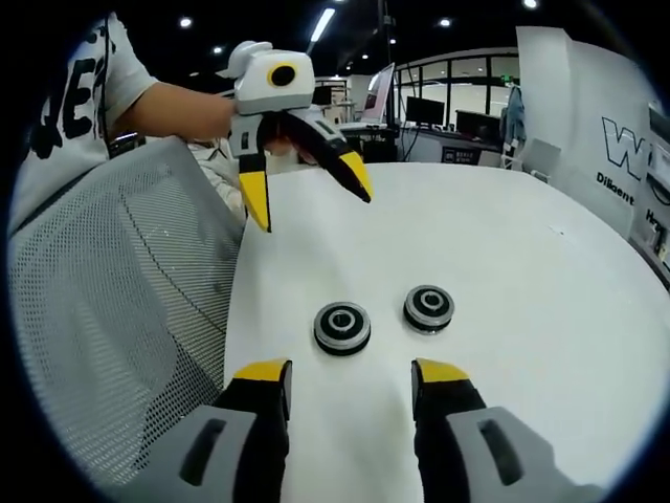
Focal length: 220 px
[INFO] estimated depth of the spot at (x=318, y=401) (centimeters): 12.4
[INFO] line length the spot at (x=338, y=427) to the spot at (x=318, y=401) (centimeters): 2.2
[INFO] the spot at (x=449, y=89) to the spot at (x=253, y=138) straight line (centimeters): 427.7
